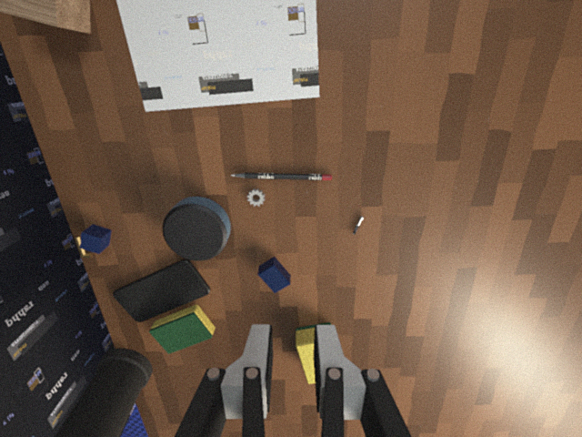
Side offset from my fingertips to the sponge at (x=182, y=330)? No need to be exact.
Left: 17 centimetres
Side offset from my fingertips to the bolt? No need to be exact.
Right: 9 centimetres
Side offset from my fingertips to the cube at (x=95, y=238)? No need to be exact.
Left: 27 centimetres
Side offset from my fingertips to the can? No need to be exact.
Left: 13 centimetres
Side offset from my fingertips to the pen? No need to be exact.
Left: 1 centimetre
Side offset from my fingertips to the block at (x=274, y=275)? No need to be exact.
Left: 3 centimetres
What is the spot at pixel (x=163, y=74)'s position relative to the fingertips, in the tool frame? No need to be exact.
Left: 15 centimetres; up: 11 centimetres; forward: 28 centimetres
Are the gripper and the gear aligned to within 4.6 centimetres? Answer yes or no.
No
